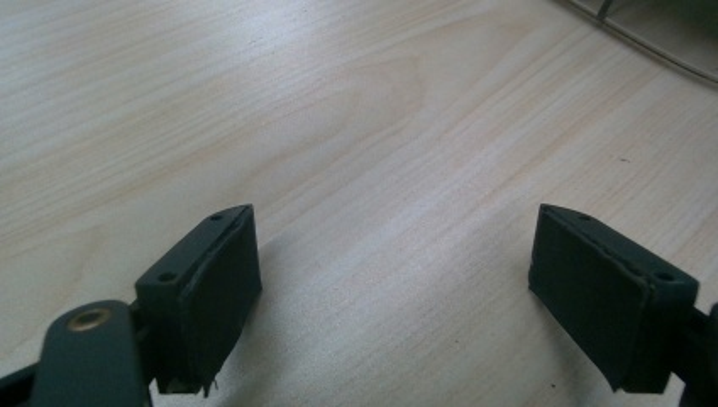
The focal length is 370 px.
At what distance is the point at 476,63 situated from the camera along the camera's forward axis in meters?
0.16

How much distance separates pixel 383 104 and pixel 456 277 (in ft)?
0.24

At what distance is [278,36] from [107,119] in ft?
0.26

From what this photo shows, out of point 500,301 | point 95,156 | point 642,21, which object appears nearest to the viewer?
point 500,301

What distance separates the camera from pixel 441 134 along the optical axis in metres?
0.14

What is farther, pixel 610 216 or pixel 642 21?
pixel 642 21

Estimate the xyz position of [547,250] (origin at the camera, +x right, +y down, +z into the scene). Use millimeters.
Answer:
(45, 11, 87)

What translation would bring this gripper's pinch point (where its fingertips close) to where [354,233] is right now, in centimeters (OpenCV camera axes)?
(-1.1, 0.2, 0.4)

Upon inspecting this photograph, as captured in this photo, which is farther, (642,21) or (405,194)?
(642,21)

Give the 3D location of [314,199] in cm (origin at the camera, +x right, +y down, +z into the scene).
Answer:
(-1.5, -0.2, 12.4)

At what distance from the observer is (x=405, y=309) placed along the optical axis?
10.6cm

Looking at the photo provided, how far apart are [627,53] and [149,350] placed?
0.20 m

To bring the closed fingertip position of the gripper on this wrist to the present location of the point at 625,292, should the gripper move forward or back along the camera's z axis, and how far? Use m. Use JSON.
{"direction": "back", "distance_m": 0.052}

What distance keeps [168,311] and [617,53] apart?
0.19m

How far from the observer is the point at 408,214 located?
121 millimetres

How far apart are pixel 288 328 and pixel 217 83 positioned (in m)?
0.10

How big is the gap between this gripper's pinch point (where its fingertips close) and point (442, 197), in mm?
23

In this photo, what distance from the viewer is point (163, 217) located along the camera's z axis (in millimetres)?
120

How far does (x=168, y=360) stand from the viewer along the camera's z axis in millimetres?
62

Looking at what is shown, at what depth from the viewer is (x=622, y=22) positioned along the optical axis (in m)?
0.17

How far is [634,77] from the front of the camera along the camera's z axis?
0.15m

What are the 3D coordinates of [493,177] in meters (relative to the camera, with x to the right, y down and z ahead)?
(0.047, -0.009, 0.128)

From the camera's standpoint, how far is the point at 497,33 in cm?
16.6

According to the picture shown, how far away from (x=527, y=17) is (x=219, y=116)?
0.15 metres

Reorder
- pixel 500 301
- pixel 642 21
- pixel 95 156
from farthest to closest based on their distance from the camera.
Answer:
pixel 642 21 → pixel 95 156 → pixel 500 301

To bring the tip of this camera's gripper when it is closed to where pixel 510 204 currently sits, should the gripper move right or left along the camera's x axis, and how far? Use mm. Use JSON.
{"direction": "right", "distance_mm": 41}

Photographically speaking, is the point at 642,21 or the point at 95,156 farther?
the point at 642,21
